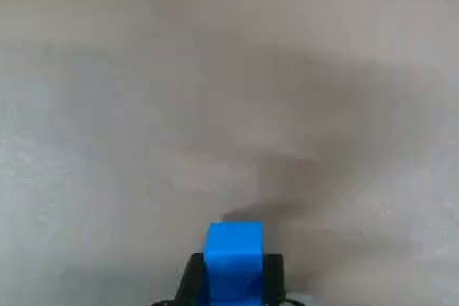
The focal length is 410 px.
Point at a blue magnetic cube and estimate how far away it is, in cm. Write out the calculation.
Position in the image: (233, 250)
Endpoints: (233, 223), (233, 299)
Size in the image = 299 - 223 = 76 px
True size ≈ 2.5 cm
Depth = focal length · true size / size in the image = 410 · 2.5 / 76 = 13.5 cm
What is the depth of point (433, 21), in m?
0.132
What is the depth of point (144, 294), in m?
0.172
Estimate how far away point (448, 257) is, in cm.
15.1
